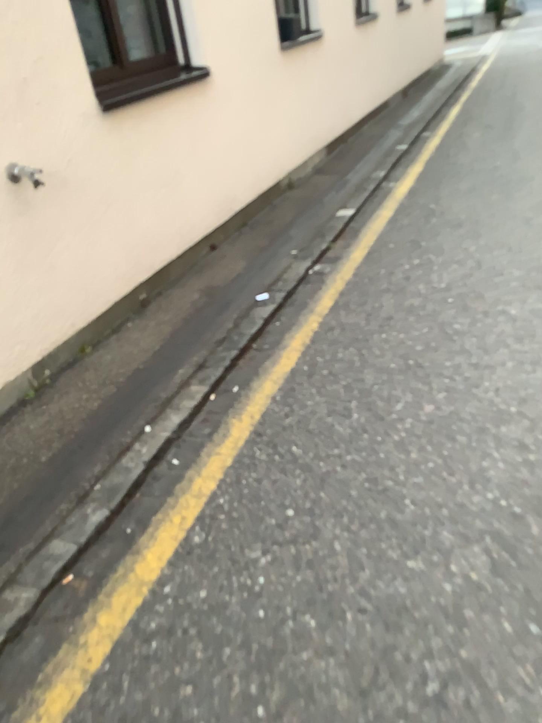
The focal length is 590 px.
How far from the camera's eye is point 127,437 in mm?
2232

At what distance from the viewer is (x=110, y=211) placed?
2.95 meters

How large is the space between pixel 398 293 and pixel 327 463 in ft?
4.58

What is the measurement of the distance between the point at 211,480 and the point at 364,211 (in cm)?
305

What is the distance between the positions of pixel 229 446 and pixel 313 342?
808 mm

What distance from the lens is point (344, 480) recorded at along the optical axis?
1897 mm

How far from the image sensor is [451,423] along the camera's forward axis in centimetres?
206

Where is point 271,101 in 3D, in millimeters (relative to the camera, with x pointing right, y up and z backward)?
(11, 2054, -4812)

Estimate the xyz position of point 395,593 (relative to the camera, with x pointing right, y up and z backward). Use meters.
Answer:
(0.32, -0.60, -1.49)

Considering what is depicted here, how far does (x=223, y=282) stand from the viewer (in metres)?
3.50

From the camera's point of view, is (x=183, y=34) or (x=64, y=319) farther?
(x=183, y=34)

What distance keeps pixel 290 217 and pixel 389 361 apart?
2329 mm

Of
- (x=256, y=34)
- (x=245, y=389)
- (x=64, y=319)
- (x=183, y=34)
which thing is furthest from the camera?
(x=256, y=34)

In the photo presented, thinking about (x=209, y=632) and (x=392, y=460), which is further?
(x=392, y=460)

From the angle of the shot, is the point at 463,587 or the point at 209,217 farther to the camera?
the point at 209,217

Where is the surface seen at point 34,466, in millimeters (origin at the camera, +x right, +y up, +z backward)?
(-849, -404, -2125)

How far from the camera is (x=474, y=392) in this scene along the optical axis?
7.24ft

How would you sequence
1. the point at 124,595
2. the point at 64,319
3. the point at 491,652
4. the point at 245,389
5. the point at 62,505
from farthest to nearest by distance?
the point at 64,319
the point at 245,389
the point at 62,505
the point at 124,595
the point at 491,652

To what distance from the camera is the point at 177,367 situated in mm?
2670

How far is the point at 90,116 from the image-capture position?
9.06 ft

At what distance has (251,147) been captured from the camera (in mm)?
4512

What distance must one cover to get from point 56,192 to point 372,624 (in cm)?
215

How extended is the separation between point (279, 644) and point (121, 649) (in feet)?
1.30
